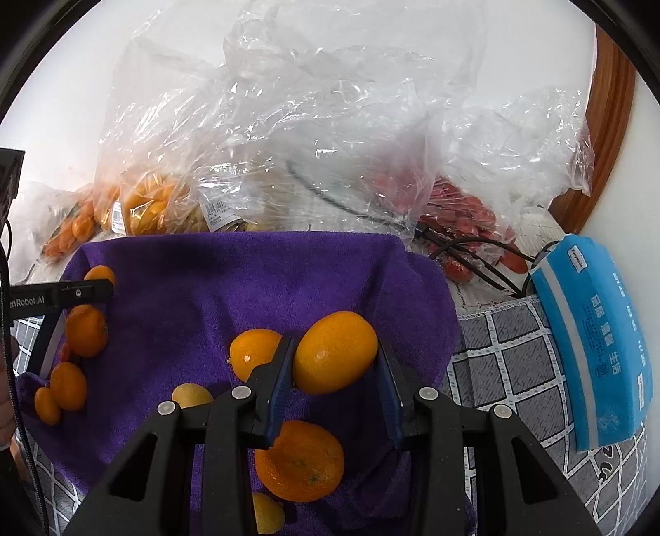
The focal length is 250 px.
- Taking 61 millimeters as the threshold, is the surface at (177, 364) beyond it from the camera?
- yes
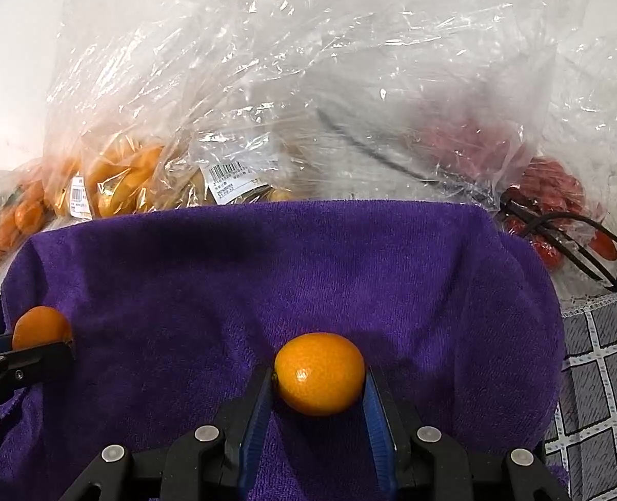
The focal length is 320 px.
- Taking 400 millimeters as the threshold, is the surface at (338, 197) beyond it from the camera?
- no
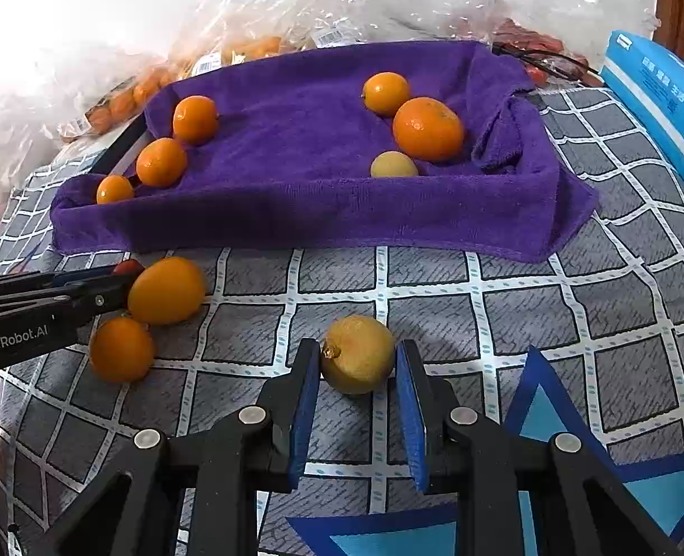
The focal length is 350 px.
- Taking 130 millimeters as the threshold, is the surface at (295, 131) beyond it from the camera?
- yes
